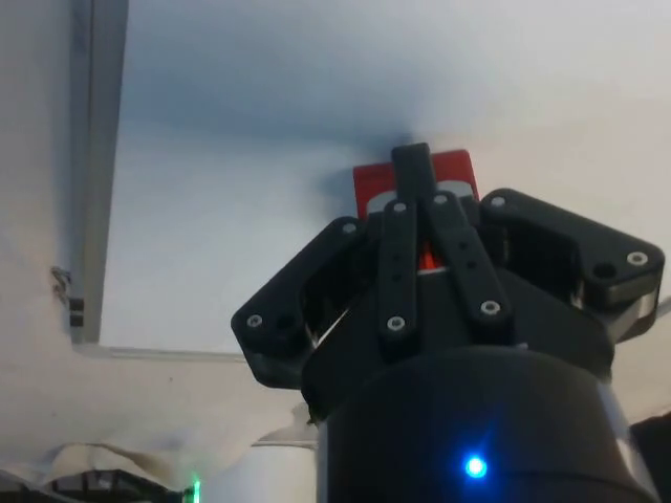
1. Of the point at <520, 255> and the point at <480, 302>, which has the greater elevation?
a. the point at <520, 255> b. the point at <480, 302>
b
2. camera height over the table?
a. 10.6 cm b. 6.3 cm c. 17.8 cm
c
